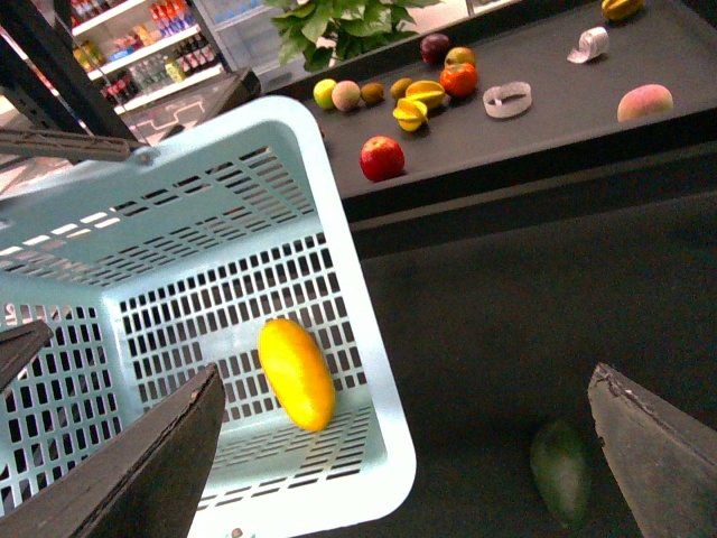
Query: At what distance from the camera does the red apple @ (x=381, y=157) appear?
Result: 36.2 in.
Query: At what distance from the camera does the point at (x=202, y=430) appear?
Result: 3.4 in.
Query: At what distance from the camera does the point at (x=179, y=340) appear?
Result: 21.0 in.
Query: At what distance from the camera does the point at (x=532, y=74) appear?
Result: 40.2 in.
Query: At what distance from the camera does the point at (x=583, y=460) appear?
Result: 17.1 in.
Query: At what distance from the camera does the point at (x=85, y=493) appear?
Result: 2.4 in.
